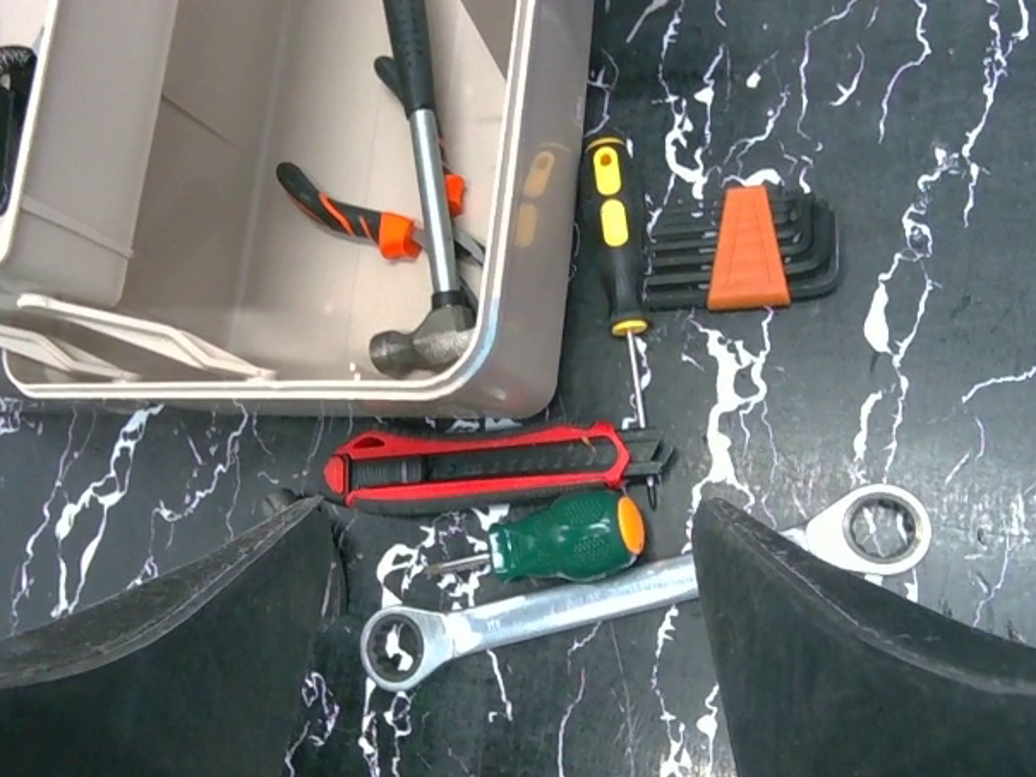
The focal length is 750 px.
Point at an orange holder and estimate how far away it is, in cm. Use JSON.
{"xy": [745, 251], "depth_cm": 29.8}
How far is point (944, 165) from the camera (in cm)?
28.7
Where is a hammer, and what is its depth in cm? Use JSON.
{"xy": [422, 189], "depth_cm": 33.7}
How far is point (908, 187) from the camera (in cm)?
29.1
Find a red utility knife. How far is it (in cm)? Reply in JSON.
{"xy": [477, 467], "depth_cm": 32.0}
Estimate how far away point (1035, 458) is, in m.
0.257
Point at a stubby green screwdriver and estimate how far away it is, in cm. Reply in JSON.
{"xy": [572, 536], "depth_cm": 28.1}
